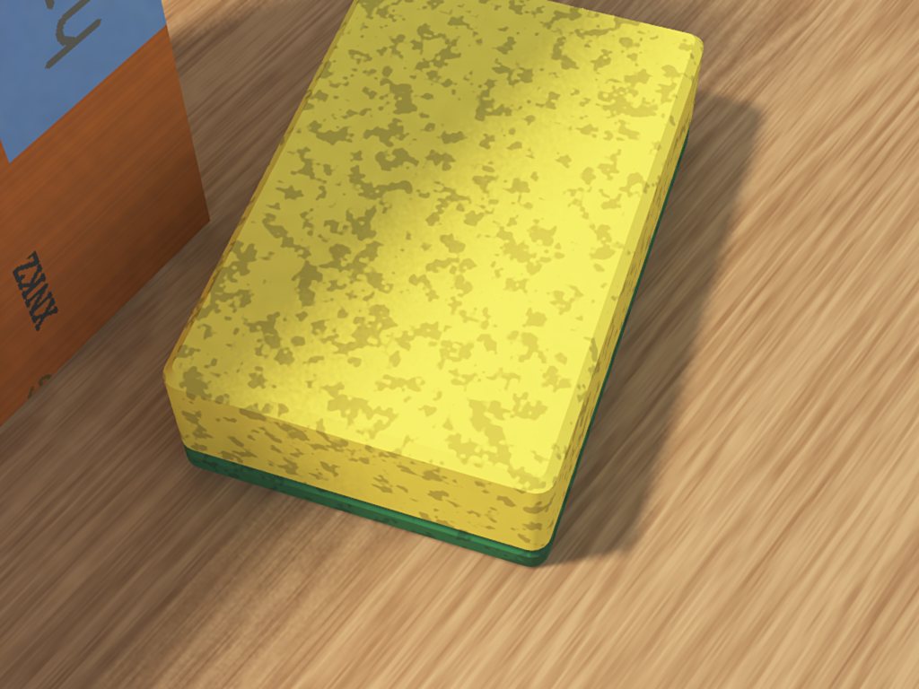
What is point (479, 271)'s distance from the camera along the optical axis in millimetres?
295

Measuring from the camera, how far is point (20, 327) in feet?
0.990

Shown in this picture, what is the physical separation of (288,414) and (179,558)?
0.041 metres

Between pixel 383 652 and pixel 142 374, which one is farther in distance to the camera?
pixel 142 374

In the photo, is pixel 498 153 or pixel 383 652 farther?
pixel 498 153

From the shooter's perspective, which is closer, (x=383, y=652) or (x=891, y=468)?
(x=383, y=652)

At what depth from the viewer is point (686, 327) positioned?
12.86 inches

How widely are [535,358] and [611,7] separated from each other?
0.411ft

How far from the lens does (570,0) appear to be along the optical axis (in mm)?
378

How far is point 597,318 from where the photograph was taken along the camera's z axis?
0.289 meters

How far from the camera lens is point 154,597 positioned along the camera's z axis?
11.59 inches

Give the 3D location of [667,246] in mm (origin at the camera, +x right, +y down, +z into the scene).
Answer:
(44, -21, 338)

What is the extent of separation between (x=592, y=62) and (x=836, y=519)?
0.103 meters

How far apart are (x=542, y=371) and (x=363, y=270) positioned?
40 millimetres

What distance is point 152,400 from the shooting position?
1.042 feet

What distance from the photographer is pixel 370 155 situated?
310 millimetres

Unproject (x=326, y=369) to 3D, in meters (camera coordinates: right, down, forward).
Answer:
(-0.024, 0.004, 0.283)
